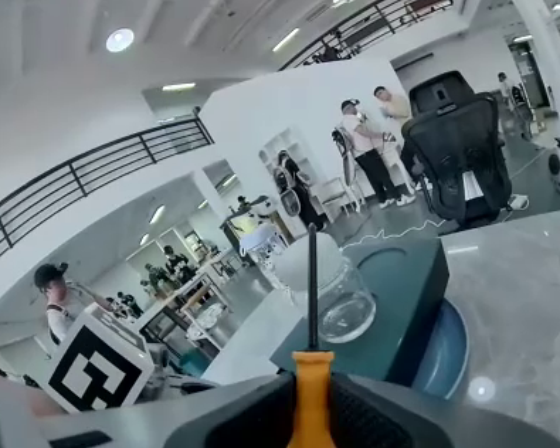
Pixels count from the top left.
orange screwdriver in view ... True.
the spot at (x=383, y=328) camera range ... 0.18 m.
